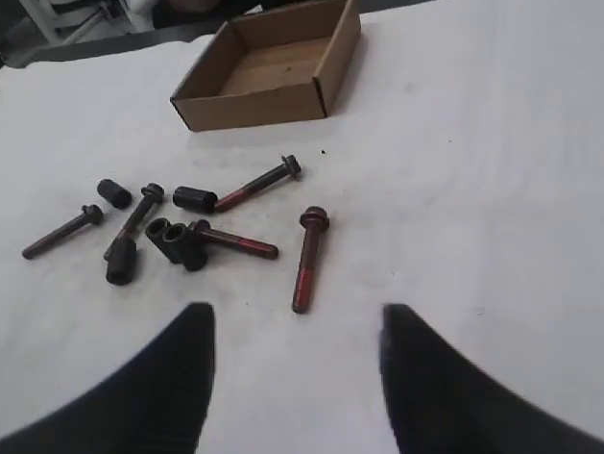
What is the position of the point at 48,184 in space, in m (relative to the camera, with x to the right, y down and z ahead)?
(-0.251, -0.043, 0.468)

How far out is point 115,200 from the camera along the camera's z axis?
0.401 meters

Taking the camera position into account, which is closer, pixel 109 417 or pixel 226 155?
pixel 109 417

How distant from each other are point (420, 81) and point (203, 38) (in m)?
0.329

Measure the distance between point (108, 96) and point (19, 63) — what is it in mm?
330

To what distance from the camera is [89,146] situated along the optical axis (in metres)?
0.497

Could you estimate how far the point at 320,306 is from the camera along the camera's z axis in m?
0.278

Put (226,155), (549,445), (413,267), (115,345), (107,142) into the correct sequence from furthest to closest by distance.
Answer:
(107,142) → (226,155) → (115,345) → (413,267) → (549,445)

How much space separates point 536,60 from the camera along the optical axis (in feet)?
1.216

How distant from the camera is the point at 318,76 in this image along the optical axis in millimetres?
382

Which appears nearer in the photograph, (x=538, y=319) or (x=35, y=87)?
(x=538, y=319)

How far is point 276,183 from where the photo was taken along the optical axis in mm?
366

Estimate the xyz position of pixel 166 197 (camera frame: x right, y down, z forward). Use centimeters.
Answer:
(-11.4, -2.5, 39.7)

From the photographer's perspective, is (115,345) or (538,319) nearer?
(538,319)

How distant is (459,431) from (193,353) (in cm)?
5.2

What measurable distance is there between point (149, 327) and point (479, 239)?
211 millimetres

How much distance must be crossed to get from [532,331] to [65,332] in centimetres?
28.8

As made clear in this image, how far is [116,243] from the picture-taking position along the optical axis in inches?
13.97

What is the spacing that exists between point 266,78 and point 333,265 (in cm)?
26.8

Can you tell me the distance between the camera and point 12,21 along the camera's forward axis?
330.2cm

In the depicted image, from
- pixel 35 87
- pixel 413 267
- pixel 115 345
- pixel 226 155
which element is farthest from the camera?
pixel 35 87

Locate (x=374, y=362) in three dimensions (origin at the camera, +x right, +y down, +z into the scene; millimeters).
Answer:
(37, 69, 245)

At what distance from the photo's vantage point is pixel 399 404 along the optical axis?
0.344 ft
